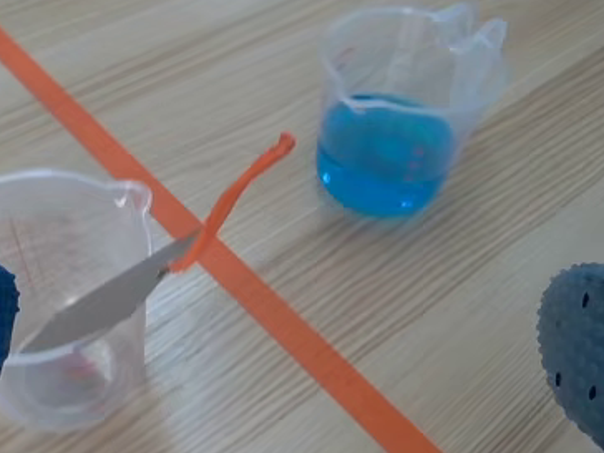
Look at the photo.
Q: Given 300 mm, is pixel [350, 194] nearer the camera than that?
A: no
Q: Who is nearer to the camera, the plate seen at [115, 296] or pixel [251, 234]?
A: the plate seen at [115, 296]
Q: Along the viewing direction, how far away is pixel [92, 170]? (Unit: millimeters)
A: 397 mm
Q: Figure out whether pixel [92, 20] or pixel [4, 261] is nearer the camera.
A: pixel [4, 261]
Q: Along the viewing direction, how far away is pixel [40, 150]? (Unit: millimeters)
A: 404 mm
Q: what depth is pixel [550, 57] at
(Unit: millimeters)
A: 543 mm
